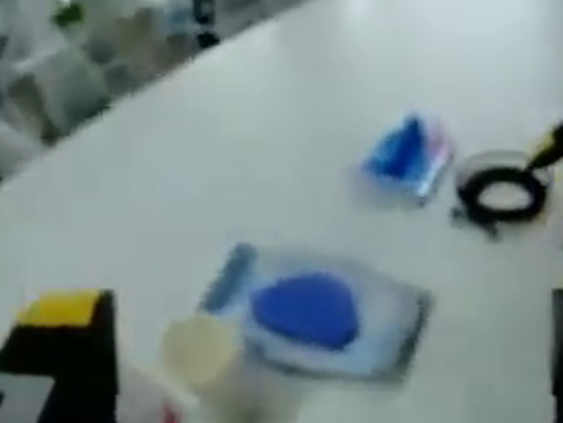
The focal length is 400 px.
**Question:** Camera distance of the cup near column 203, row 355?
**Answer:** 301 millimetres

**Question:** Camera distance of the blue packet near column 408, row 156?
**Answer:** 504 millimetres

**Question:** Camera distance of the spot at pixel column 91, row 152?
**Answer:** 854 millimetres

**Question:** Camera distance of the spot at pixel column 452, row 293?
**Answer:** 360 millimetres

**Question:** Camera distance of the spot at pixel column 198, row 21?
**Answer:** 2495 millimetres

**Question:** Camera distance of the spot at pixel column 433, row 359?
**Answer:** 317 millimetres

